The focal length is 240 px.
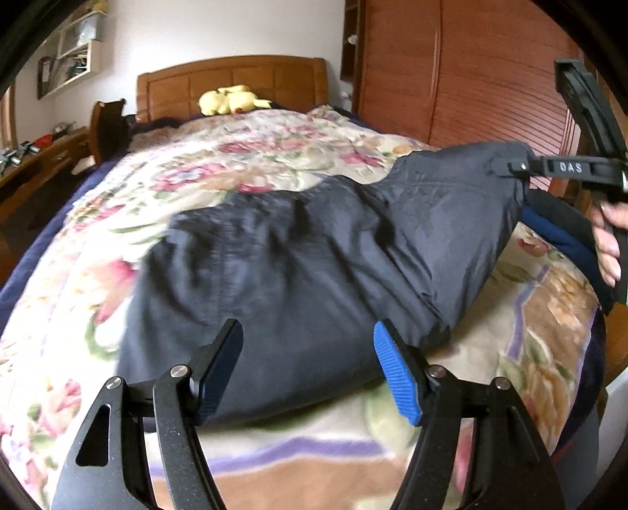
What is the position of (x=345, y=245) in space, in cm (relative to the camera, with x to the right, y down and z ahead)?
(4.4, -2.2, 28.5)

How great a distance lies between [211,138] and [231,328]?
45.67 inches

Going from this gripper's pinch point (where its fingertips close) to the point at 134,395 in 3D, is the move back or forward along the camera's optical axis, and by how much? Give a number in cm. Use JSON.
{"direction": "back", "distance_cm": 7.1}

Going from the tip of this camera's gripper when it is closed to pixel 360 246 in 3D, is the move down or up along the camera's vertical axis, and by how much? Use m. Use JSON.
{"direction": "up", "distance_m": 0.056}

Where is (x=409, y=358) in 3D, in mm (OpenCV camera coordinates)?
(38, 36, 82)

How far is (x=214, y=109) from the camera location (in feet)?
3.906

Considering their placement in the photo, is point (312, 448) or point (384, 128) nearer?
point (312, 448)

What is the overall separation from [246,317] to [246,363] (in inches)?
1.74

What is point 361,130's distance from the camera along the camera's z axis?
1.051 m

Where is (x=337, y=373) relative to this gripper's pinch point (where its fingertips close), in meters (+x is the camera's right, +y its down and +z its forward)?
(0.023, 0.050, 0.046)

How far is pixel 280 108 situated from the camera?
4.299ft

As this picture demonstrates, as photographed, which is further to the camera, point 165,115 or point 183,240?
point 165,115

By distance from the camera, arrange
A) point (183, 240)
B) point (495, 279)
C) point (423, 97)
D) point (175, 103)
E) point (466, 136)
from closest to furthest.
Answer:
1. point (183, 240)
2. point (495, 279)
3. point (466, 136)
4. point (423, 97)
5. point (175, 103)

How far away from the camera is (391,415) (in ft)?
0.545

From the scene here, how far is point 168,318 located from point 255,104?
5.012ft

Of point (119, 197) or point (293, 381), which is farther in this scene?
point (119, 197)

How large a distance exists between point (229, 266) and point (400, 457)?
0.240 meters

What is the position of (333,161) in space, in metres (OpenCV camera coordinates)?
(0.069, -0.295, 0.651)

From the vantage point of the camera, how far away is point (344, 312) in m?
0.208

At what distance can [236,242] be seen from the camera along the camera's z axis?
0.283m

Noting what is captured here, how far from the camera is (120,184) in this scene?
571 millimetres

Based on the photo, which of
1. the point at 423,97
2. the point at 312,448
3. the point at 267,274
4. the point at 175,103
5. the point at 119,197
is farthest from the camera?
the point at 175,103

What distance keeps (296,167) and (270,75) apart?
1344 millimetres

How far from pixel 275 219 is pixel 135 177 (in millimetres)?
641

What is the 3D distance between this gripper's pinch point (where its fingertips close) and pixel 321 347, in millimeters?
61

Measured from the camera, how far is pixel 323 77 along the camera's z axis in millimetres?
1472

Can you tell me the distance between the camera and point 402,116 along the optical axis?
1066 mm
